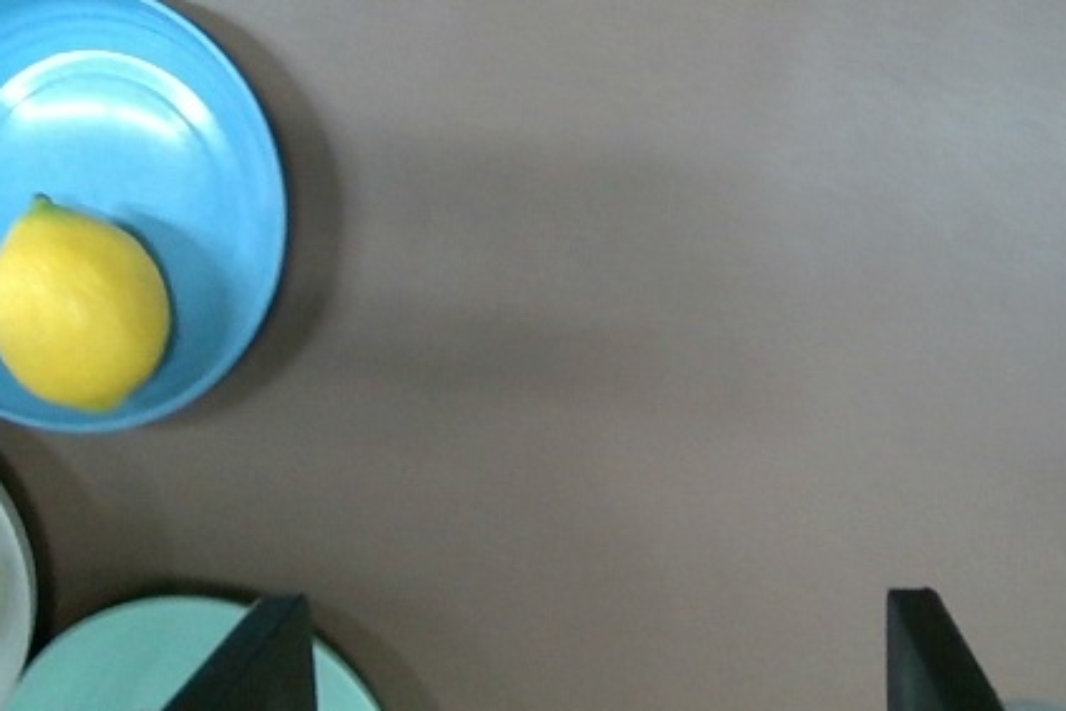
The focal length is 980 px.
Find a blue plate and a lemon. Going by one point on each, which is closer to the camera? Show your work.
Blue plate: pixel (91, 84), depth ≈ 43.2 cm
Lemon: pixel (76, 306), depth ≈ 38.4 cm
Comparison: 38.4 < 43.2
Answer: lemon
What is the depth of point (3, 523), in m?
0.439
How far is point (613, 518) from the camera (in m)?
0.436
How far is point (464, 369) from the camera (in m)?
0.435
